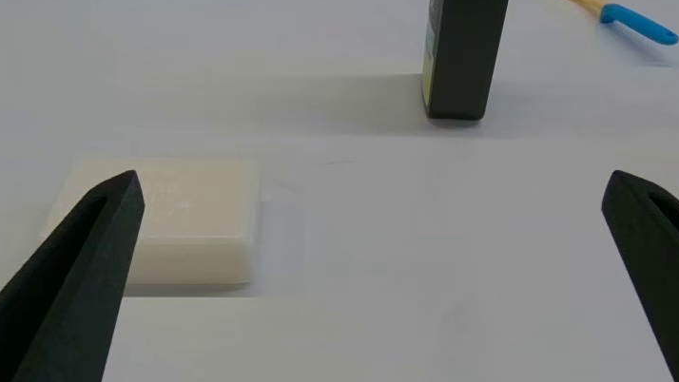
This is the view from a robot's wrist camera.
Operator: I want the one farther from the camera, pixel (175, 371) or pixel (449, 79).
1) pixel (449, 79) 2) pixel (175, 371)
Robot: 1) pixel (449, 79)
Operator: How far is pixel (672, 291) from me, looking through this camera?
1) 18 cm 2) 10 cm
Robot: 2) 10 cm
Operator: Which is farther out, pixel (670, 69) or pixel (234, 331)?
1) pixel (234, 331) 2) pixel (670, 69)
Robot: 2) pixel (670, 69)
